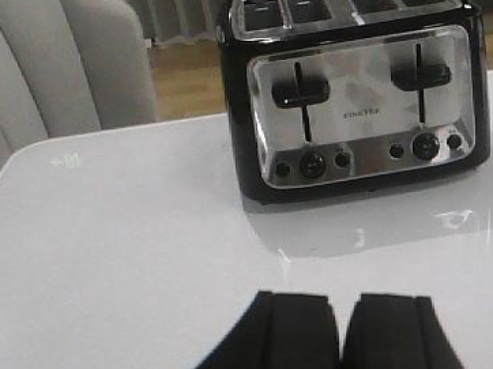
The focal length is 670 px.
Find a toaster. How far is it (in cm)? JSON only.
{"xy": [353, 74], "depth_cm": 63.0}
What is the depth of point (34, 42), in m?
1.504
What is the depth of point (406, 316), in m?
0.108
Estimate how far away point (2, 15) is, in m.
1.477
